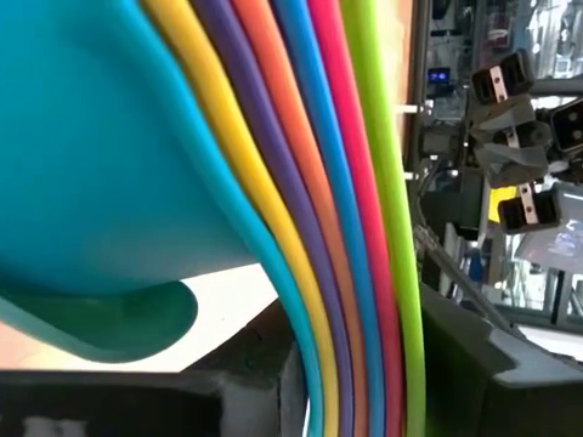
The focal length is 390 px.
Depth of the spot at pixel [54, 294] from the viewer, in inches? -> 4.1 inches.
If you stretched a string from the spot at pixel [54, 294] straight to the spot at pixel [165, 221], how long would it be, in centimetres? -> 4.4 centimetres.
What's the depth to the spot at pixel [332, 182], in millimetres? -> 67 millimetres.
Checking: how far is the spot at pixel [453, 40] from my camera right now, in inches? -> 117.6 inches.
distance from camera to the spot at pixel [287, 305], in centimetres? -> 7.6 centimetres.
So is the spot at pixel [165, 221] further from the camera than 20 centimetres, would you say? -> No.
